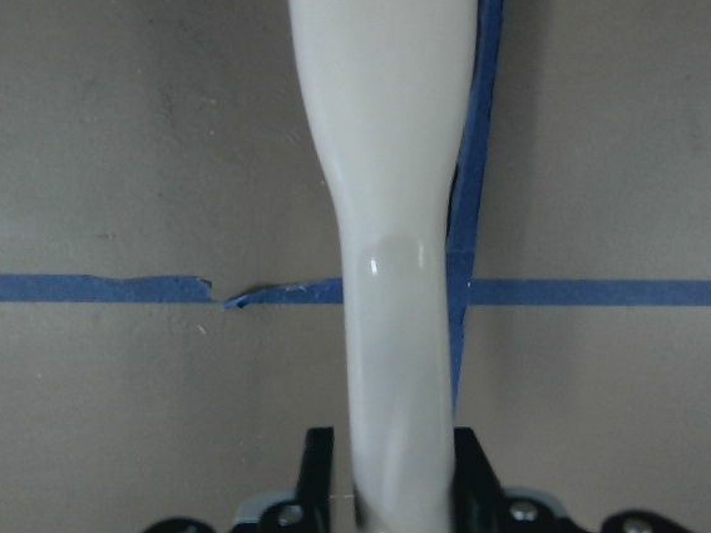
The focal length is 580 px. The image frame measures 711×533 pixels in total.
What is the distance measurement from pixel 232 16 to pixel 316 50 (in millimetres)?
64

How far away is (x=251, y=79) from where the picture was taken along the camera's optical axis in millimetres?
169

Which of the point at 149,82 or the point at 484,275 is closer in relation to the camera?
the point at 149,82

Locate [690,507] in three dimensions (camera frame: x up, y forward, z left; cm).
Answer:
(-10.2, 24.8, -14.2)

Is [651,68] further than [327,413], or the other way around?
[327,413]

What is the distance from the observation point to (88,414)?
212 millimetres

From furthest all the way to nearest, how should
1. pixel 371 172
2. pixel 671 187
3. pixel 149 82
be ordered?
pixel 671 187
pixel 149 82
pixel 371 172

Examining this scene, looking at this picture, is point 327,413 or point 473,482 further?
point 327,413

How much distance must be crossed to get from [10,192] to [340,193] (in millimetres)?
121

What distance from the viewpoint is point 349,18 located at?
10.7 centimetres

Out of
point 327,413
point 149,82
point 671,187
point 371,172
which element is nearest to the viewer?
point 371,172

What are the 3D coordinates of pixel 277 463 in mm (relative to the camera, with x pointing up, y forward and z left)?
(-76, 226, 30)

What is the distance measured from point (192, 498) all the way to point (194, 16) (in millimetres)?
177

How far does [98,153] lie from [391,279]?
111 millimetres

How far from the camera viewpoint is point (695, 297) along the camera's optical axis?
208mm

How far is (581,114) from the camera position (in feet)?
0.585

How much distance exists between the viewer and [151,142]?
174 millimetres

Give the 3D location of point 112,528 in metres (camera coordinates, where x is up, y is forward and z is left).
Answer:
(-0.105, 0.234, 0.098)

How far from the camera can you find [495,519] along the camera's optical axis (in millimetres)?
111

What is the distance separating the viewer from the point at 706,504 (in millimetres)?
248

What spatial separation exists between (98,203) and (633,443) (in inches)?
8.55

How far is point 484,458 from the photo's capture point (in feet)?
0.456

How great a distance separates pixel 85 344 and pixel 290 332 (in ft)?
0.231
